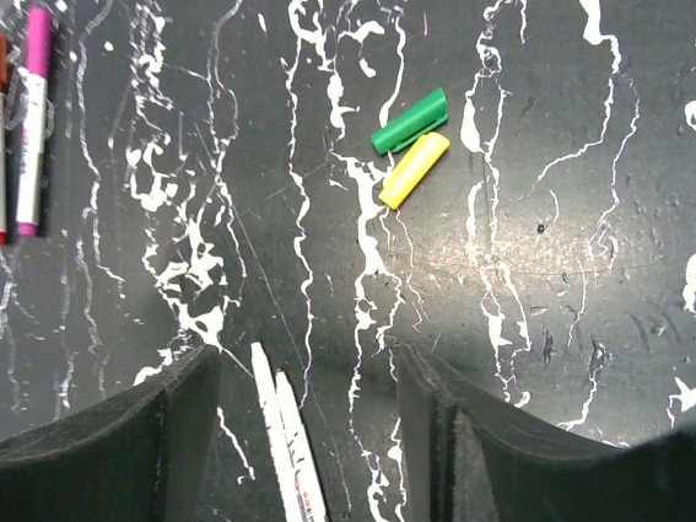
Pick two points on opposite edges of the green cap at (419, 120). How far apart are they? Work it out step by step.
Physical size ~ 4.0 cm
Edges: (377, 150), (446, 102)
Size in pixels = sqrt((446 - 377)**2 + (150 - 102)**2) = 84 px
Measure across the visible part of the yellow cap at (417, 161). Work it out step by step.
Physical size ~ 4.1 cm
Edges: (384, 201), (440, 134)
Size in pixels = sqrt((440 - 384)**2 + (201 - 134)**2) = 87 px
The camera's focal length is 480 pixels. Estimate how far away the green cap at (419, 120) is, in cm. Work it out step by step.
Depth = focal length * physical size / size in pixels = 480 * 4.0 / 84 = 22.9 cm
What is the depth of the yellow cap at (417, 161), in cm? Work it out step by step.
Depth = focal length * physical size / size in pixels = 480 * 4.1 / 87 = 22.6 cm
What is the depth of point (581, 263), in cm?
22.4
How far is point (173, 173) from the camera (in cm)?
28.1
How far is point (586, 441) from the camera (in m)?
0.08
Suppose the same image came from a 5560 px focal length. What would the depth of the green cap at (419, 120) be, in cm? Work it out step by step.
Depth = focal length * physical size / size in pixels = 5560 * 4.0 / 84 = 264.8 cm
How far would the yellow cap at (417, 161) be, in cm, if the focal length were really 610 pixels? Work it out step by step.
Depth = focal length * physical size / size in pixels = 610 * 4.1 / 87 = 28.7 cm
